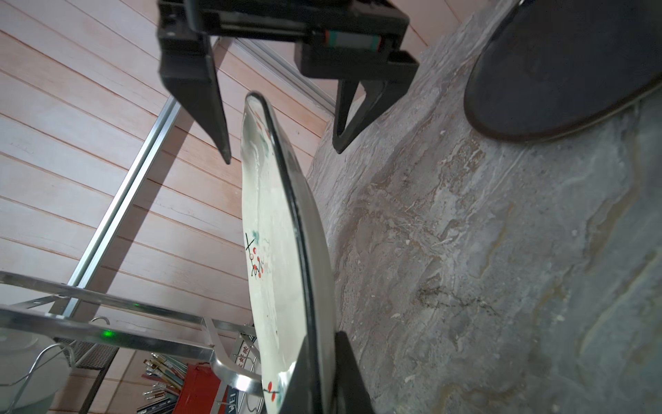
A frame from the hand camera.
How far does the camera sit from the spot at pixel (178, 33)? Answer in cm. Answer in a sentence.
The range from the camera to the spot at pixel (178, 33) is 11 cm.
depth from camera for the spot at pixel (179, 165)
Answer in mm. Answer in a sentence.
In camera coordinates, the spot at pixel (179, 165) has a depth of 593 mm.
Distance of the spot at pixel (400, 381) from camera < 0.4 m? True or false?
True.
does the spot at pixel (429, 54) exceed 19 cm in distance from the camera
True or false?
True.
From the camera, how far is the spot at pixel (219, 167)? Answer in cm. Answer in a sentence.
The estimated depth of the spot at pixel (219, 167) from the camera is 63 cm.
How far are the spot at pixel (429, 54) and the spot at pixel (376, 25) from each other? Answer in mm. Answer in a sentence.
The spot at pixel (429, 54) and the spot at pixel (376, 25) are 375 mm apart.
